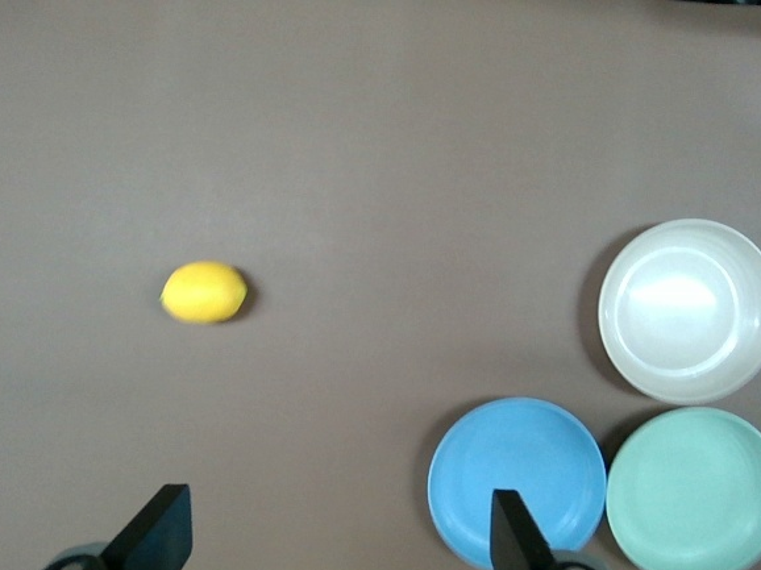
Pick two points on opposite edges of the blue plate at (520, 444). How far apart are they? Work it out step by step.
True size ~ 19.6 cm
Edge pixels: (429, 502), (601, 458)
Size in the image = sqrt((601 - 429)**2 + (502 - 458)**2) = 178 px
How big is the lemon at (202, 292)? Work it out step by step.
True size ~ 8.7 cm
Edge pixels: (162, 292), (246, 292)
Size in the image = 246 - 162 = 84 px
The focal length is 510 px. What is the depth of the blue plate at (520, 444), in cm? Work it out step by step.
Depth = focal length * true size / size in the image = 510 * 19.6 / 178 = 56.2 cm
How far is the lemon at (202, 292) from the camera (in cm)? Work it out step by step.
Depth = focal length * true size / size in the image = 510 * 8.7 / 84 = 52.8 cm
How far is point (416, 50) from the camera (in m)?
0.56
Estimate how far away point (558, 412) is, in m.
0.56
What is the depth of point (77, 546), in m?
0.59
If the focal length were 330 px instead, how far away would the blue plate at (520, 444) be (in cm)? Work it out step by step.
Depth = focal length * true size / size in the image = 330 * 19.6 / 178 = 36.3 cm
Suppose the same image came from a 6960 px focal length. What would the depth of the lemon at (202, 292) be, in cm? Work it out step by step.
Depth = focal length * true size / size in the image = 6960 * 8.7 / 84 = 720.9 cm
